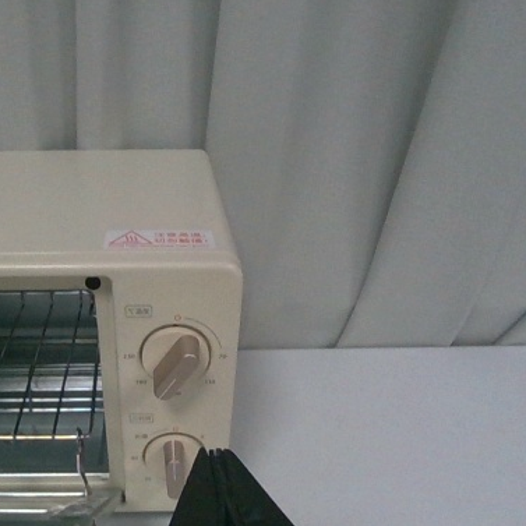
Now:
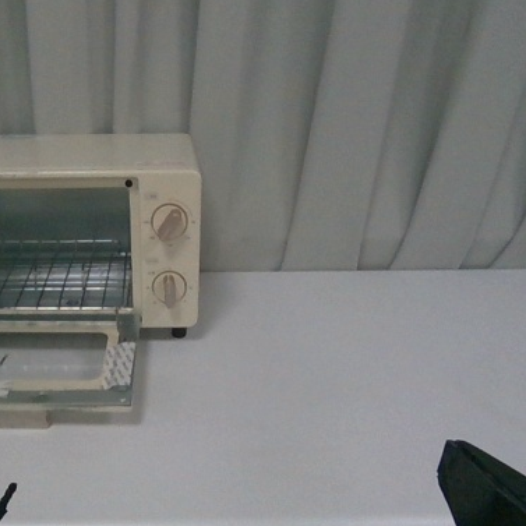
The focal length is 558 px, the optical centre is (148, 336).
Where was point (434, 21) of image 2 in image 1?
out of view
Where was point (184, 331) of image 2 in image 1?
hidden
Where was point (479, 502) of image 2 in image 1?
on the gripper
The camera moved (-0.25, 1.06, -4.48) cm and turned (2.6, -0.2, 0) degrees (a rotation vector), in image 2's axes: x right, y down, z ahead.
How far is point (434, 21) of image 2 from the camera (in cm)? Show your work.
In image 1: out of view, so can't triangulate
Depth by eye ~ 65.5 cm
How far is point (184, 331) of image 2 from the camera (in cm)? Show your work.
In image 1: hidden, so can't triangulate
Depth by eye ~ 66.5 cm
